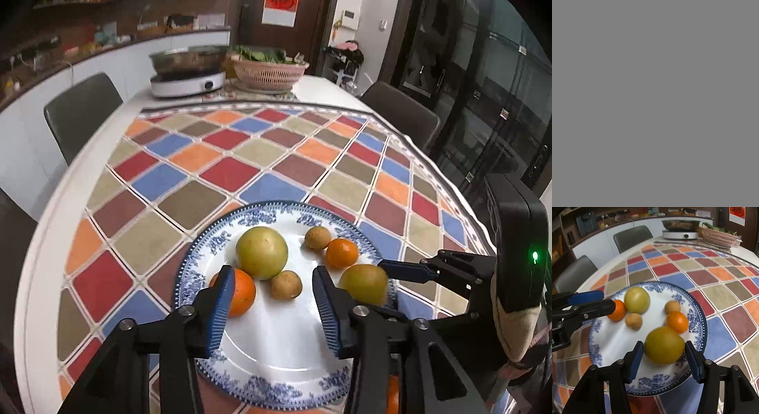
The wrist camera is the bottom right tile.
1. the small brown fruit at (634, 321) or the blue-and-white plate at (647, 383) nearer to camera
blue-and-white plate
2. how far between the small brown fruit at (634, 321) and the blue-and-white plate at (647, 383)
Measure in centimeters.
9.3
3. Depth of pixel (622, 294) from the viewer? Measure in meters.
0.215
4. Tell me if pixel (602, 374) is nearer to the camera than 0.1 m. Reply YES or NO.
YES
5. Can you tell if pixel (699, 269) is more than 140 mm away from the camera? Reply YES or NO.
YES
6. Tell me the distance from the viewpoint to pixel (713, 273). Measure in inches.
9.1
